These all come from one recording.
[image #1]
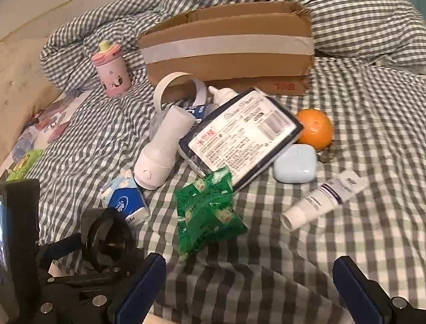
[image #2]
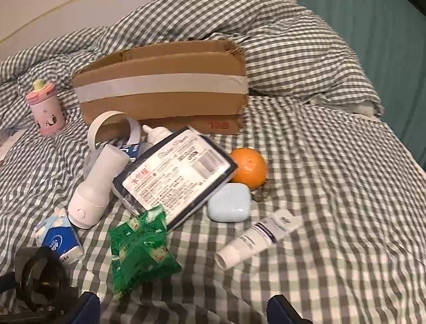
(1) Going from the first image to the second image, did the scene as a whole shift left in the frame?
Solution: yes
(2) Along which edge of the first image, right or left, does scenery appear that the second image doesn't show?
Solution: left
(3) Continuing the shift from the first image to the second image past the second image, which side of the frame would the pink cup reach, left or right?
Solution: left
